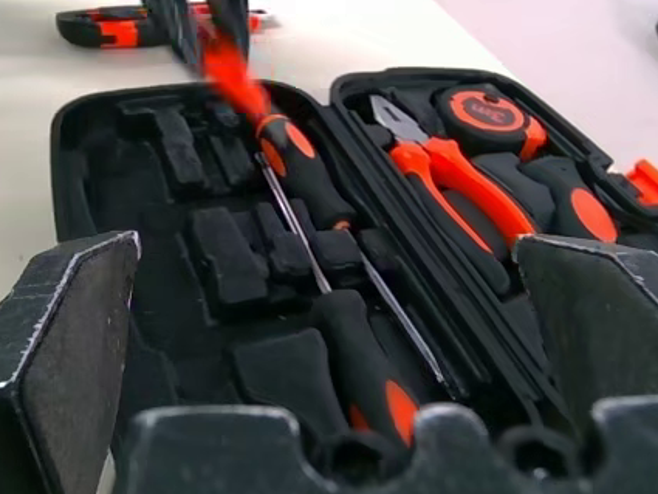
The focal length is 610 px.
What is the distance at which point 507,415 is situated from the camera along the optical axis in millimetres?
221

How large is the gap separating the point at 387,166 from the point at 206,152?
8.8 cm

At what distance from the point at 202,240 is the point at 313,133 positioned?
0.328 feet

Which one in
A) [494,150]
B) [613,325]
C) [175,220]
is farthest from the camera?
[494,150]

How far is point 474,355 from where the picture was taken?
0.764 ft

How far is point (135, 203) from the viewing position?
0.27 metres

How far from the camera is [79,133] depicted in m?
0.28

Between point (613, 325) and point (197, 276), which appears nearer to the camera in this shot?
point (613, 325)

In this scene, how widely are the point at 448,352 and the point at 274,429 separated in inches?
7.62

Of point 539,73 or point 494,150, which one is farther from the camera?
point 539,73

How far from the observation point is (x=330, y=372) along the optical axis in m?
0.22

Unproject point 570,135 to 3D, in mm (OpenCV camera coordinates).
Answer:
(138, -64, 360)

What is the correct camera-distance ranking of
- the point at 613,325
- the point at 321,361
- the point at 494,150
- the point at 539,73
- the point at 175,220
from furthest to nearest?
the point at 539,73 > the point at 494,150 > the point at 175,220 > the point at 321,361 > the point at 613,325

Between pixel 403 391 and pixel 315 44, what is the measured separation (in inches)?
11.96

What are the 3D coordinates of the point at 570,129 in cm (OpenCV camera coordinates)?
(13.9, -6.8, 36.1)

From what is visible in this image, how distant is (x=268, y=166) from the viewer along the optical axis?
11.52 inches

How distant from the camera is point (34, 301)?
66 millimetres

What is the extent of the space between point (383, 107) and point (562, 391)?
274 mm

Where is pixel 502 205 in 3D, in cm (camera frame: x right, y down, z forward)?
(8.2, -2.0, 29.7)

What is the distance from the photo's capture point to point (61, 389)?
0.212 feet

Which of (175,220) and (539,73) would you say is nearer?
(175,220)

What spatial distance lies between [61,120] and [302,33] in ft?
0.75

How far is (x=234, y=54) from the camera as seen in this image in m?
0.32
